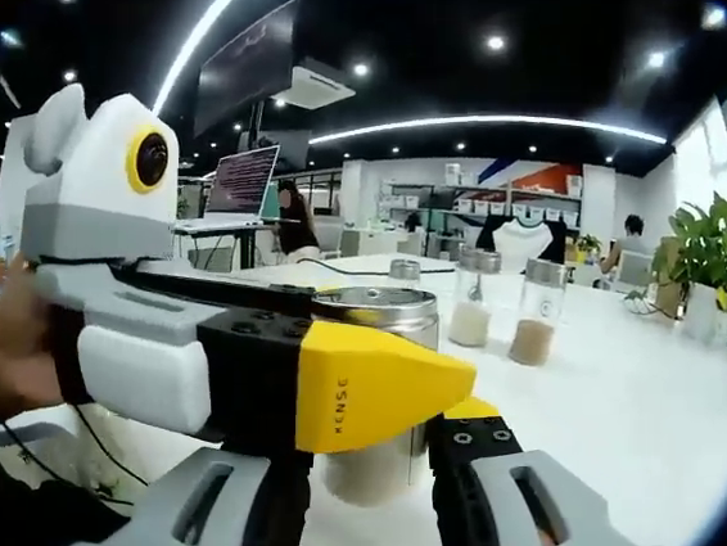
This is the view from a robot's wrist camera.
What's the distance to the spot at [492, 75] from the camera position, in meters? 2.381 m.
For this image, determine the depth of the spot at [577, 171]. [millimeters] 3548 mm.
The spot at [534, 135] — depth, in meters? 3.741 m.
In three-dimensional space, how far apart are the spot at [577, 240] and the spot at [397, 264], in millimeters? 3040 mm.
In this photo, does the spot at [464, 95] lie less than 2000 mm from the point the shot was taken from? No.
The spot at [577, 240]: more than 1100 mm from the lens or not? Yes.
